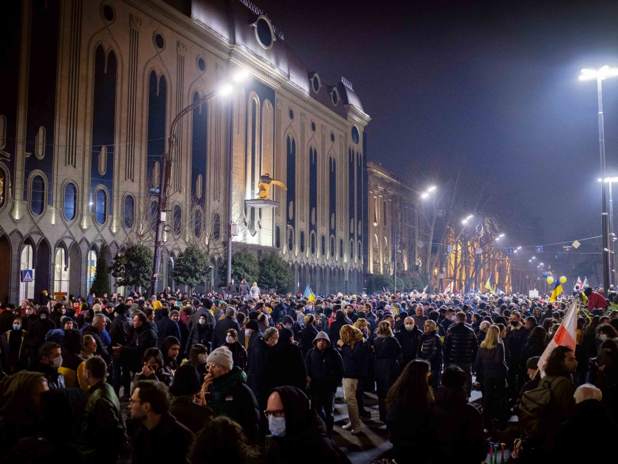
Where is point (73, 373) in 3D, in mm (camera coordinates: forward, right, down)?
(7624, -2918, 1751)

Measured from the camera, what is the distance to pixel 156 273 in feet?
69.9

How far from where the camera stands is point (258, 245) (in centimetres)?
4762

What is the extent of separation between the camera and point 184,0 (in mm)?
41800

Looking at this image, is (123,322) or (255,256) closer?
(123,322)

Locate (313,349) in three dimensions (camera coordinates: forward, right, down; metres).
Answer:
(9.68, 0.06, 1.86)

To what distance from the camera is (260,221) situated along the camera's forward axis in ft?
161

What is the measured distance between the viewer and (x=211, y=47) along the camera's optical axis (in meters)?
43.6

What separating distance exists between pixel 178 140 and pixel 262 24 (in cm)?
1589

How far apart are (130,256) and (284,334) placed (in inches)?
977

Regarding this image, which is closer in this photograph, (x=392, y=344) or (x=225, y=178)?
(x=392, y=344)

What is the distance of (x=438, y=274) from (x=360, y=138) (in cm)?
1756

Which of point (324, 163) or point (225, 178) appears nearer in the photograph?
point (225, 178)

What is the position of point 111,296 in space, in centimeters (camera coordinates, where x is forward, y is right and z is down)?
(2820, -907, 294)

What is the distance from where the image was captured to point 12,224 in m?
28.7

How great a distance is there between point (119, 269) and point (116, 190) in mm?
5134

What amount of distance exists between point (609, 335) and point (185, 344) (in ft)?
29.4

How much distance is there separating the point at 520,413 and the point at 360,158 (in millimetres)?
64024

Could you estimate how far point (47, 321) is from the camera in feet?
40.5

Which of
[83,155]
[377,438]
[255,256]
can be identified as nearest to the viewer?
[377,438]

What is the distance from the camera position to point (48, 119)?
101ft

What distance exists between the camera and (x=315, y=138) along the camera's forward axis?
5918 centimetres

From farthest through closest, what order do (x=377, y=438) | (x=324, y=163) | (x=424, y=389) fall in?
(x=324, y=163) > (x=377, y=438) > (x=424, y=389)
